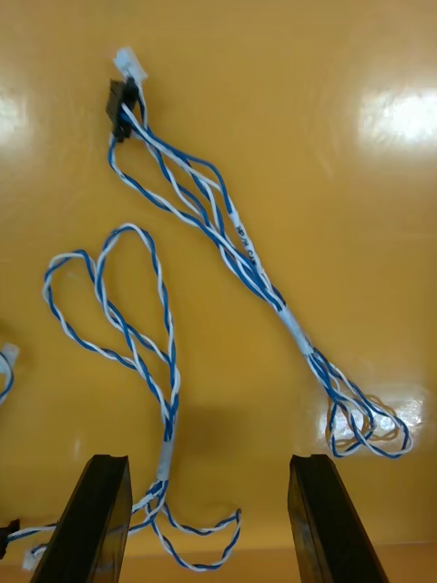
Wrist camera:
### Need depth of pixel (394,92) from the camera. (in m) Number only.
0.096

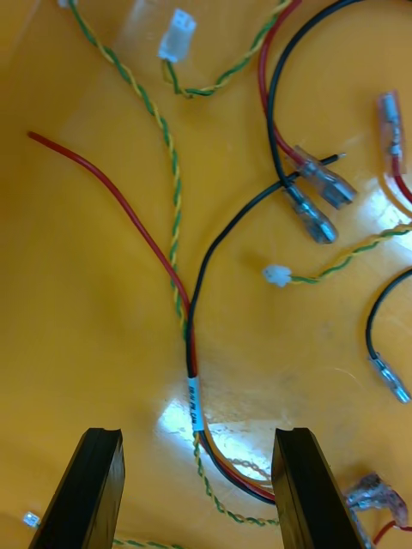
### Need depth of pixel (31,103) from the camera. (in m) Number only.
0.092

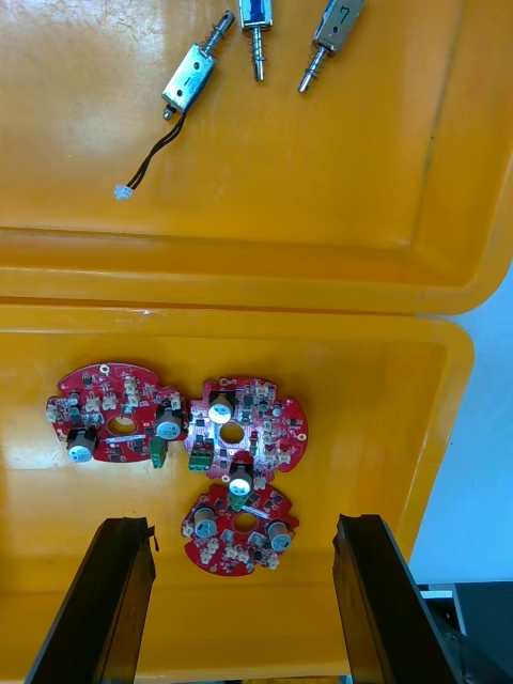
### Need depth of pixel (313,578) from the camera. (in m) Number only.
0.374

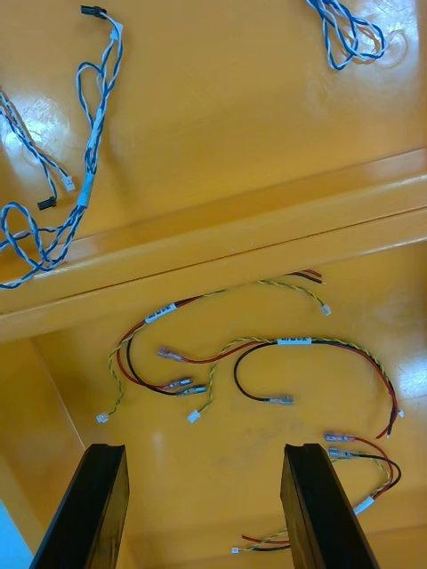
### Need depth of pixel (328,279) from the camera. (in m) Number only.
0.230

